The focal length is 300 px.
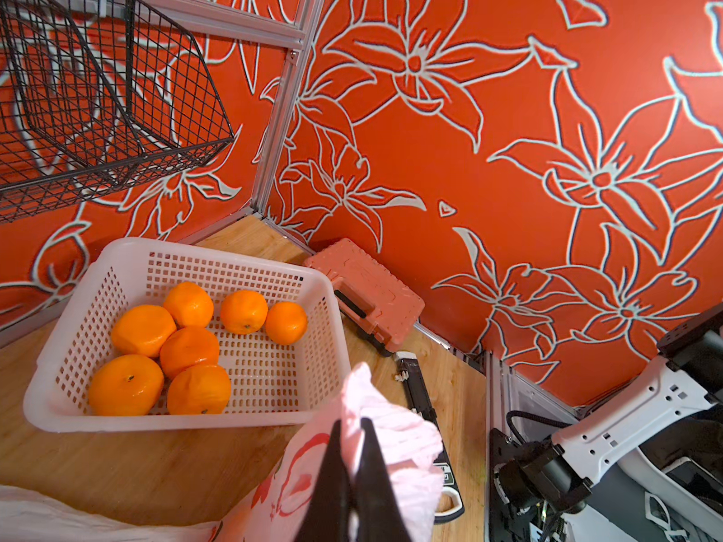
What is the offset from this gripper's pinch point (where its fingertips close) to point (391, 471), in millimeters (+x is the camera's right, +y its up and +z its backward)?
(12, -13, -4)

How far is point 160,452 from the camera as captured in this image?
38.1 centimetres

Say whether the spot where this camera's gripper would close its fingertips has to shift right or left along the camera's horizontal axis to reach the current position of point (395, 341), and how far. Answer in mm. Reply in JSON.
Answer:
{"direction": "right", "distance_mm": 70}

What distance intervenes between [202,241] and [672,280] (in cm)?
95.5

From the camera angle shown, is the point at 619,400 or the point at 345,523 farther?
the point at 619,400

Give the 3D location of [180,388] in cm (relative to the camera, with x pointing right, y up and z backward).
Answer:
(-22.6, -13.7, -37.7)

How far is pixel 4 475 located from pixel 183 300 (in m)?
0.235

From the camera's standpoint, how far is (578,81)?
0.521m

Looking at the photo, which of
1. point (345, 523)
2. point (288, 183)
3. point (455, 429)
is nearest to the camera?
point (345, 523)

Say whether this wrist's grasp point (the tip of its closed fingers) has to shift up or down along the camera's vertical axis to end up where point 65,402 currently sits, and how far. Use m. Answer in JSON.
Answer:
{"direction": "down", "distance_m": 0.083}

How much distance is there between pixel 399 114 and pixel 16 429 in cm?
73.8

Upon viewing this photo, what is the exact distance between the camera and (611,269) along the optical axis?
2.094 feet

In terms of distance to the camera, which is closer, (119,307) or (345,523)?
(345,523)

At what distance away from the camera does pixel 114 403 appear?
1.139 ft

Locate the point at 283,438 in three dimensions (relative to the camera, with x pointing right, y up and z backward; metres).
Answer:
(-0.117, -0.233, -0.457)

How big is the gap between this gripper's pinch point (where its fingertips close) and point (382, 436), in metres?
0.012

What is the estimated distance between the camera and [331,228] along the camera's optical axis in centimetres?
82.5

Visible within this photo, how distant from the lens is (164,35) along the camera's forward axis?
0.378 metres

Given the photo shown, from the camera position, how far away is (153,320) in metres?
0.422

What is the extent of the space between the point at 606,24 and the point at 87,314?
0.838m

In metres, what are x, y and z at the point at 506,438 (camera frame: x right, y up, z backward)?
(0.293, -0.317, -0.634)

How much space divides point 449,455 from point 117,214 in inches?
26.84

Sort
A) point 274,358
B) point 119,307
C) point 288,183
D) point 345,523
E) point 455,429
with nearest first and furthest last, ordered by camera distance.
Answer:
1. point 345,523
2. point 119,307
3. point 274,358
4. point 455,429
5. point 288,183

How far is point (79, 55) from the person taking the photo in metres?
0.312

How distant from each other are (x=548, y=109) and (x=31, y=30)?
711mm

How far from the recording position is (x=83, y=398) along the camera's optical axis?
35.6 centimetres

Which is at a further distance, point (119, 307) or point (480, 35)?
point (480, 35)
